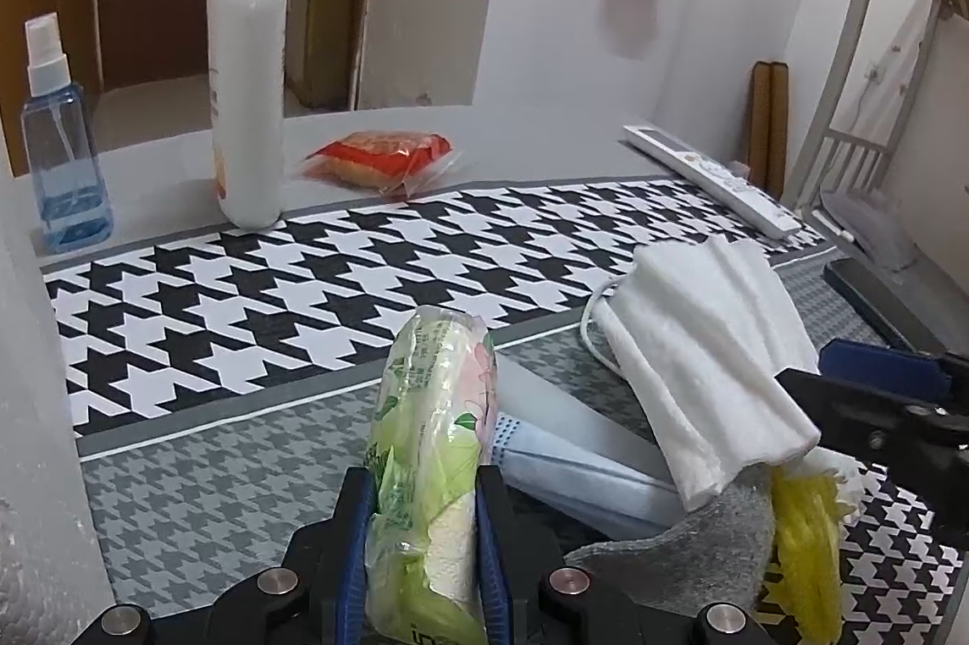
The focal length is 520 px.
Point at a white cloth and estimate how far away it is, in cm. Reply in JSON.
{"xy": [701, 328], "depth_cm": 13.4}
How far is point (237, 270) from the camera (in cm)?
23.6
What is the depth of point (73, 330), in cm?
19.4
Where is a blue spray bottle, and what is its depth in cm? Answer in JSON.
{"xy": [57, 130], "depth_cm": 19.9}
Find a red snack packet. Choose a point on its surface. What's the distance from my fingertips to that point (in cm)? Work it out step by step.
Where the fingertips would meet: pixel (419, 482), depth ≈ 13.1 cm
Red snack packet: pixel (372, 161), depth ≈ 29.4 cm
Forward = object depth - fingertip depth = 29.4 - 13.1 = 16.3 cm
Right of the fingertips ≈ -2.8 cm
Down from the fingertips ≈ -14.4 cm
Straight-line distance = √(forward² + right² + down²) = √(16.3² + (-2.8)² + (-14.4)²) = 21.9 cm
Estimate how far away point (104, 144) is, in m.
2.115
